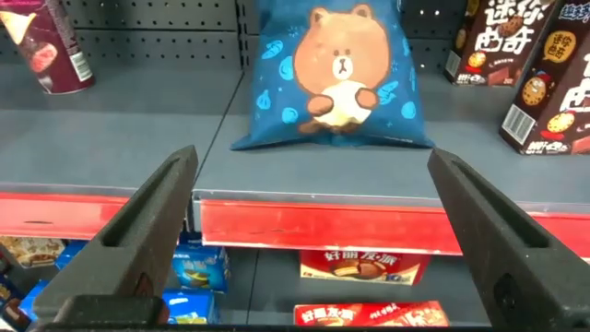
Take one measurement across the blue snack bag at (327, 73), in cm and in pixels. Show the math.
Actual span ≈ 14.0 cm
Edge pixels: (254, 74), (415, 73)
Span in pixels = √((415 - 254)² + (74 - 73)²) = 161 px
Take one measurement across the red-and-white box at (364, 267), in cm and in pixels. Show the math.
Actual span ≈ 23.7 cm
Edge pixels: (301, 264), (424, 270)
Span in pixels = √((424 - 301)² + (270 - 264)²) = 123 px
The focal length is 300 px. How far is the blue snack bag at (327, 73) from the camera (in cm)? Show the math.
Depth = focal length · actual span / span in pixels = 300 · 14.0 / 161 = 26.1 cm
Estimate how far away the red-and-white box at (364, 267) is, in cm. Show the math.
Depth = focal length · actual span / span in pixels = 300 · 23.7 / 123 = 57.8 cm
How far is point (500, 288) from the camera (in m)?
0.08
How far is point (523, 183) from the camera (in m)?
0.26
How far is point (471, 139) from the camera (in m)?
0.31
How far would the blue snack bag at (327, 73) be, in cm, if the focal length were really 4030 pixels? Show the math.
Depth = focal length · actual span / span in pixels = 4030 · 14.0 / 161 = 350.4 cm
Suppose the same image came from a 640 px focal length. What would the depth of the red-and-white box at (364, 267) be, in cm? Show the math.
Depth = focal length · actual span / span in pixels = 640 · 23.7 / 123 = 123.3 cm
